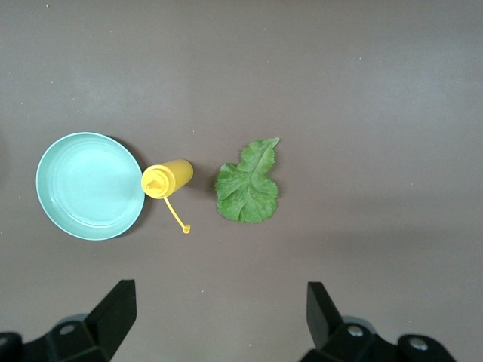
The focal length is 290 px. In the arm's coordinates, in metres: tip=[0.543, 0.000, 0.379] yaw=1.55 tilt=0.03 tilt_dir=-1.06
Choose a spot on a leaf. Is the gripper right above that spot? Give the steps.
Leaf: at (247, 194)
Where the gripper would land: (241, 187)
Error right in the image ≈ 0.010 m
Error up in the image ≈ -0.013 m
Image right, in the arm's axes = (cos(yaw), sin(yaw)) = (cos(1.55), sin(1.55)) = (0.021, 1.000)
Image up, in the arm's axes = (-sin(yaw), cos(yaw)) = (-1.000, 0.021)
Move = error right · image right + error up · image up = 0.010 · (0.021, 1.000) + (-0.013) · (-1.000, 0.021) = (0.013, 0.010) m
New position = tip + move = (0.543, 0.000) + (0.013, 0.010) = (0.556, 0.010) m
Length of the move = √(0.013² + 0.010²) = 0.016 m
Lined up (within 0.02 m)? 0.016 < 0.02, so yes
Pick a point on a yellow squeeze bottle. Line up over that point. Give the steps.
Yellow squeeze bottle: at (163, 179)
Where the gripper would land: (241, 187)
Error right in the image ≈ -0.100 m
Error up in the image ≈ 0.034 m
Image right, in the arm's axes = (cos(yaw), sin(yaw)) = (cos(1.55), sin(1.55)) = (0.021, 1.000)
Image up, in the arm's axes = (-sin(yaw), cos(yaw)) = (-1.000, 0.021)
Move = error right · image right + error up · image up = -0.100 · (0.021, 1.000) + 0.034 · (-1.000, 0.021) = (-0.036, -0.099) m
New position = tip + move = (0.543, 0.000) + (-0.036, -0.099) = (0.507, -0.099) m
Length of the move = √((-0.036)² + (-0.099)²) = 0.105 m
Lined up already (within 0.02 m)? 0.105 ≥ 0.02, so no
